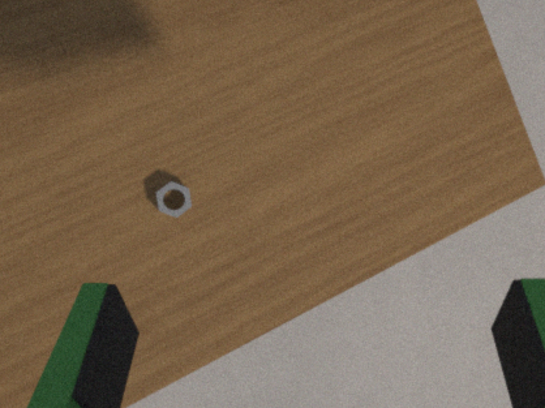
Q1. Find the distance between the nut near <168, 188> and the camera.
A1. 212 mm

Q2. Find the distance between pixel <355, 29> and the camera.
A2. 236 mm

Q3. Find the distance between pixel <397, 368> and the camera.
A3. 235 mm

Q4. Find the distance between pixel <257, 196> and the camera.
A4. 225 mm

Q5. Find the distance between pixel <145, 377> and the camera.
A5. 214 mm

